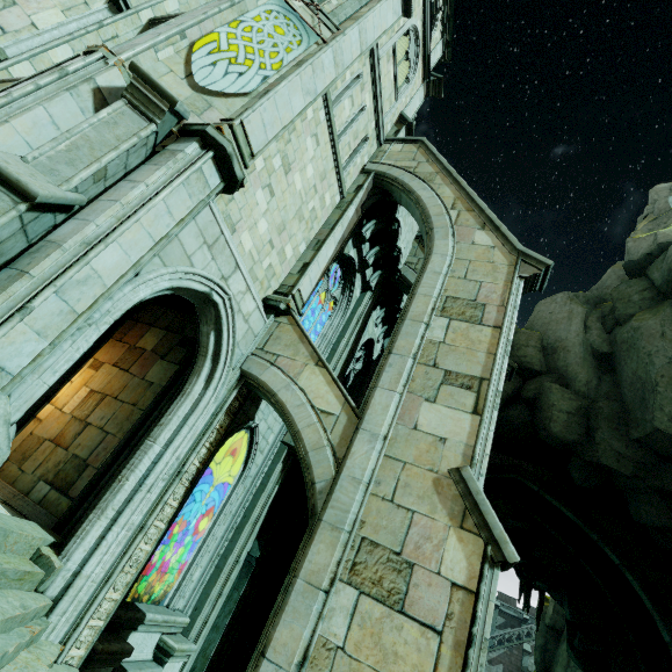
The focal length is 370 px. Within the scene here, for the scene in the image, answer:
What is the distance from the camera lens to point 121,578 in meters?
6.30

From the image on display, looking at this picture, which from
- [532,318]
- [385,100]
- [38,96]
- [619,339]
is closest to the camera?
[38,96]

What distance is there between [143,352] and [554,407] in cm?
1619

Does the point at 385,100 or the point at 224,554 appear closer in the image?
the point at 224,554

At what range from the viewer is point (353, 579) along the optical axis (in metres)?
5.51

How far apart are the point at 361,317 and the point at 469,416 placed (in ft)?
27.1

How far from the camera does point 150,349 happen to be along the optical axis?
10177mm

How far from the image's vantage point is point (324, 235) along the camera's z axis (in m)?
10.9

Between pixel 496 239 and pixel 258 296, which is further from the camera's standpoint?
pixel 496 239

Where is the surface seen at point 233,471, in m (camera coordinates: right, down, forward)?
(-2.88, 3.80, 10.48)

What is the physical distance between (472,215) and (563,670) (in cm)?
3309

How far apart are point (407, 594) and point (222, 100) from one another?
8.74 meters

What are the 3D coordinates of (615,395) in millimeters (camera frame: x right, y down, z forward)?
(11734, 2460, 15894)

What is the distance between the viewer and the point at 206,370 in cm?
770

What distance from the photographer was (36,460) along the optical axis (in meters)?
8.57

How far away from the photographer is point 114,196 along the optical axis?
510 centimetres

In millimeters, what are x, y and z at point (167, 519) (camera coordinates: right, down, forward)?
(-3186, 3451, 7043)

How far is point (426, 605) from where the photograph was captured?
17.1 ft

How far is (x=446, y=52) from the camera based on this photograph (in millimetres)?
21062

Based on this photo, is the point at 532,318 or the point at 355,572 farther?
the point at 532,318

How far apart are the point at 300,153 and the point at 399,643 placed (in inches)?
388

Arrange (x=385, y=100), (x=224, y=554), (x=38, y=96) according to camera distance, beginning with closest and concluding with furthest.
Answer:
1. (x=38, y=96)
2. (x=224, y=554)
3. (x=385, y=100)

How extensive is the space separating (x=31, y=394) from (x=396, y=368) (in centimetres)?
582
